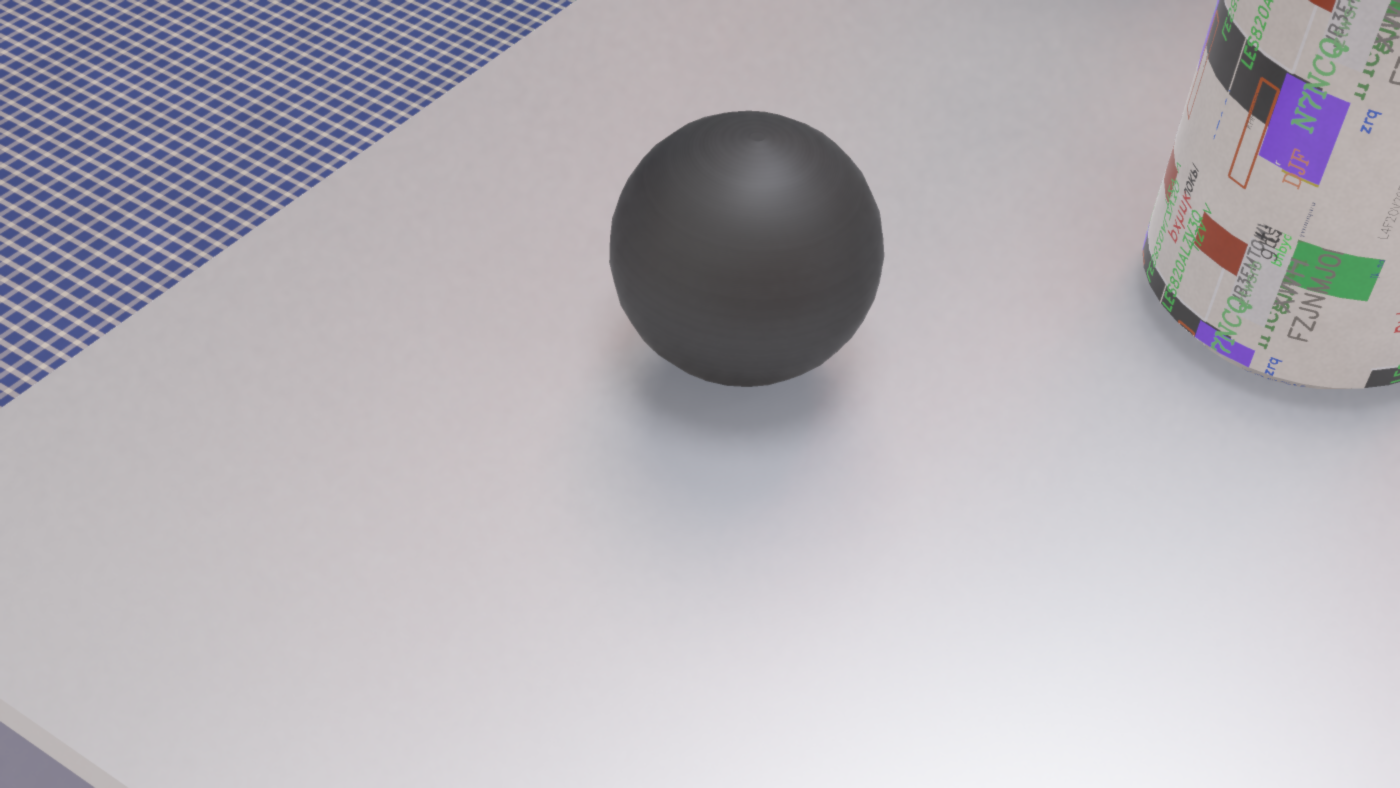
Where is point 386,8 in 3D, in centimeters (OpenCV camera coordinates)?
(-30.3, -37.3, 167.8)

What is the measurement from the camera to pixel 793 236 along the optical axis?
0.916 ft

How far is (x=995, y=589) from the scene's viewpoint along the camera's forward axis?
11.07 inches

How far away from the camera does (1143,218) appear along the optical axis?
35.4 centimetres

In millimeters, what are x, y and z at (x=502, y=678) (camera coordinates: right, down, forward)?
(-30, 43, 263)

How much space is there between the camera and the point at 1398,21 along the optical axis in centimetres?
26.3

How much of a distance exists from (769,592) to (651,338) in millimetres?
48

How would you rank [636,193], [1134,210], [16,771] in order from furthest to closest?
[1134,210]
[636,193]
[16,771]

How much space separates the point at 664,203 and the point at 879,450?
5.8 centimetres

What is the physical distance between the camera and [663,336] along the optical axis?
0.291 m

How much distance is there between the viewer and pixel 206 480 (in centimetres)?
28.8

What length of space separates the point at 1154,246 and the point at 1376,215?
0.049 metres

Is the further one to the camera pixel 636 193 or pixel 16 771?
pixel 636 193

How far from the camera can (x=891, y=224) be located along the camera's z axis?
1.142 ft

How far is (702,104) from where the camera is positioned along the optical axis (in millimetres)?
374

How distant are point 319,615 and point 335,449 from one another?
1.41 inches

